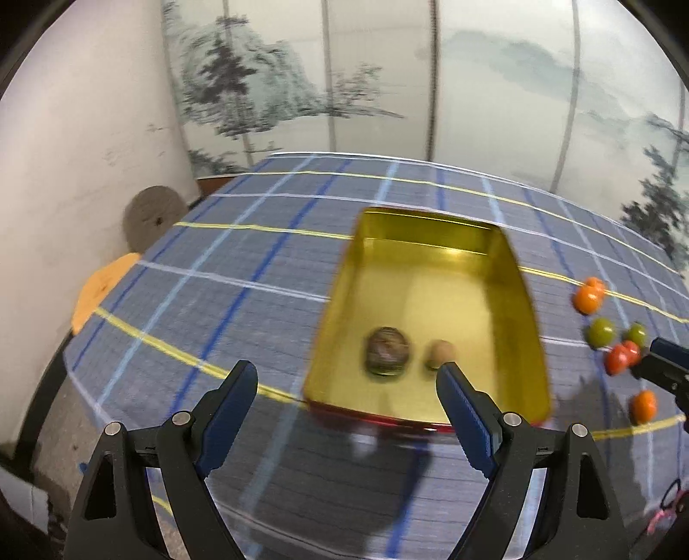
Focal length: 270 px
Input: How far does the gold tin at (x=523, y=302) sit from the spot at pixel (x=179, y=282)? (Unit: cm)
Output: My estimate is 39.5 cm.
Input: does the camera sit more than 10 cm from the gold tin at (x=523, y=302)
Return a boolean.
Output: True
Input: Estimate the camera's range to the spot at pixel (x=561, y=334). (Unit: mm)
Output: Roughly 218 mm from the viewpoint.
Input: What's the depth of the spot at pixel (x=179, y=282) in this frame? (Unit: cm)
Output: Maybe 29.8 cm.
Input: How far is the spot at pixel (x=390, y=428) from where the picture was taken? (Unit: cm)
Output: Close to 17.7 cm.
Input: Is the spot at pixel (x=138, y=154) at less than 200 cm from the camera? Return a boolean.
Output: True
